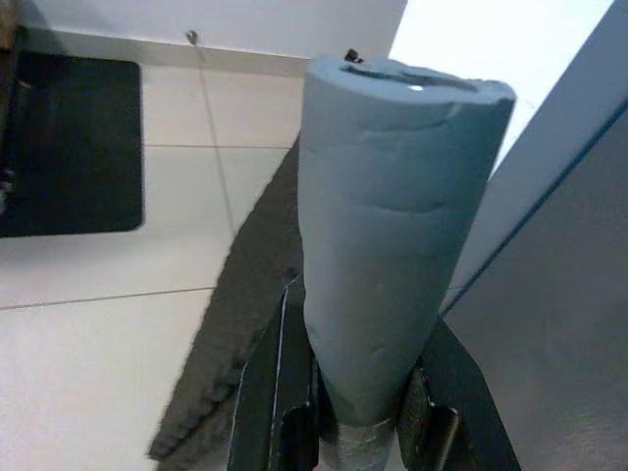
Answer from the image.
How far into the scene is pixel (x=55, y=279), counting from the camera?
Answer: 89.6 centimeters
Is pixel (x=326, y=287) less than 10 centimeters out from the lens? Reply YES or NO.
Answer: YES
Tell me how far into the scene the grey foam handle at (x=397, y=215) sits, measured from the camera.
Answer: 5.1 centimeters
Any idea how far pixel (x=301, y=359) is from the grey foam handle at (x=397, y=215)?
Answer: 3.2 centimeters
